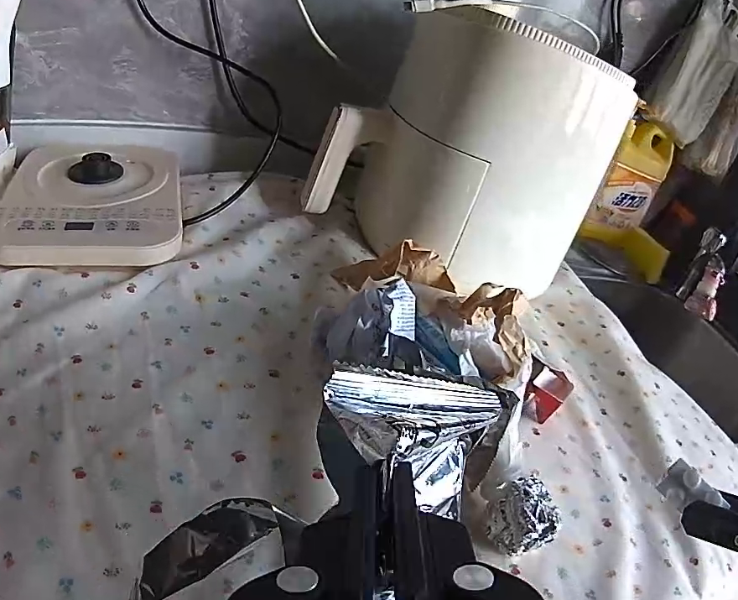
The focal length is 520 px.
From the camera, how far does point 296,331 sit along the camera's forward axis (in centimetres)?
36.9

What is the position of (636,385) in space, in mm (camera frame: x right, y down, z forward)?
(244, 74, 420)

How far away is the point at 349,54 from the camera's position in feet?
1.819

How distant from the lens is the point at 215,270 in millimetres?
395

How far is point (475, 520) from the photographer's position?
272mm

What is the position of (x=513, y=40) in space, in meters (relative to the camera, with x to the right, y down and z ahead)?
(0.111, -0.204, 0.356)

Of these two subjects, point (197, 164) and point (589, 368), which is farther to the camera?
point (197, 164)

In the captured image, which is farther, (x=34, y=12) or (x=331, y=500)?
(x=34, y=12)

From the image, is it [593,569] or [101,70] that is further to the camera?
[101,70]

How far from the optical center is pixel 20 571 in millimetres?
169

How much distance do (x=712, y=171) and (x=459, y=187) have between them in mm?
606

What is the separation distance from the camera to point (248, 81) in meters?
0.535

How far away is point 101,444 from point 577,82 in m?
0.421

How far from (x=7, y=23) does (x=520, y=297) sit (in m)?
0.515

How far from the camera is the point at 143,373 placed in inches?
11.63

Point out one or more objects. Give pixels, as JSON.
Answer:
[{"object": "foil snack wrapper", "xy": [421, 416]}]

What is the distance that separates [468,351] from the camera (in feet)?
1.145

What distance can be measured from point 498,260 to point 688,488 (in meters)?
0.286
